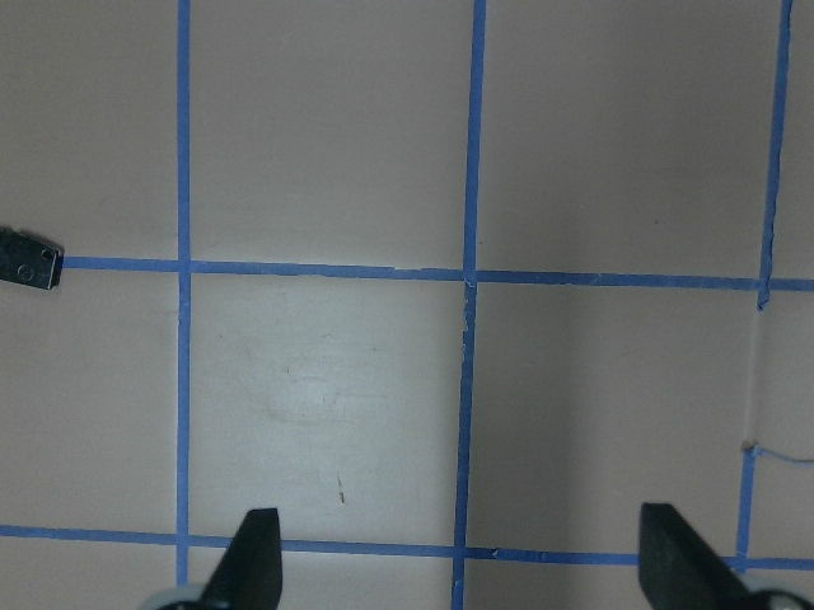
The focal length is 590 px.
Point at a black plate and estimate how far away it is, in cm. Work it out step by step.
Pixel: (28, 257)
Edge pixels: (23, 285), (34, 234)
Apparent size = sqrt((34 - 23)^2 + (285 - 234)^2) = 52 px
Physical size ≈ 4.3 cm
Depth = focal length * physical size / apparent size = 590 * 4.3 / 52 = 48.8 cm
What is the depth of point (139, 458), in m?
0.511
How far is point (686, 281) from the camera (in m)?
0.489
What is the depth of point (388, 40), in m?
0.479
